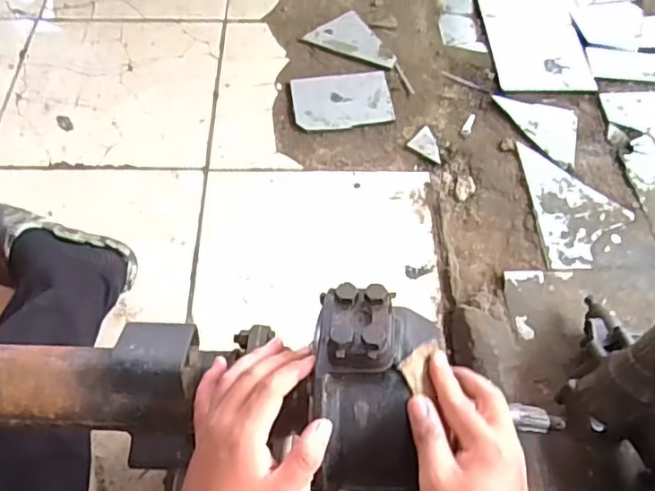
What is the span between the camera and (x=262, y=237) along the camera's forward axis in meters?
0.987

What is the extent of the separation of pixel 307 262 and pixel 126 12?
0.707 meters

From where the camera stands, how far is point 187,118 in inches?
43.30

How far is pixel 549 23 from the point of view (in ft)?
4.028

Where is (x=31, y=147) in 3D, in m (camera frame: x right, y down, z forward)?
(-0.532, -0.176, 1.054)

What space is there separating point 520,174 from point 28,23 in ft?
3.409

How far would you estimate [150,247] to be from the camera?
3.144 feet

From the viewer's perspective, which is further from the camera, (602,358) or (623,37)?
(623,37)

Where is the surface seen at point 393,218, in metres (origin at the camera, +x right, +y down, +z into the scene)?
(0.112, -0.046, 1.004)

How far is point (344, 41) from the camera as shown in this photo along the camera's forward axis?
3.923 feet

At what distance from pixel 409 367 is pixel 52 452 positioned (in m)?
0.422

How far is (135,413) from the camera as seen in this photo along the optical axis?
52.1 centimetres

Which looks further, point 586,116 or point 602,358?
point 586,116

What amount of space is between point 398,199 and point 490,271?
0.197m

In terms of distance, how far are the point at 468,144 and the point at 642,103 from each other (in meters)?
0.349

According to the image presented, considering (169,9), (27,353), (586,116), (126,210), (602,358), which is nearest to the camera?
(27,353)

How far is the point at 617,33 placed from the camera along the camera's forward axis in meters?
1.205

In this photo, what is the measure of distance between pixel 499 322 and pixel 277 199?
0.418 meters

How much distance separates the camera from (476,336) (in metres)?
0.873

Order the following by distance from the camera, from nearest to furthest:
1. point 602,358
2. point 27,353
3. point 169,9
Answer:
point 27,353 < point 602,358 < point 169,9

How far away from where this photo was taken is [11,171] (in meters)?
0.973

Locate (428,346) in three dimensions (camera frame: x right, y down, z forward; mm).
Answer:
(84, 83, 489)

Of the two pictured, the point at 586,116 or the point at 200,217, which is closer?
the point at 200,217
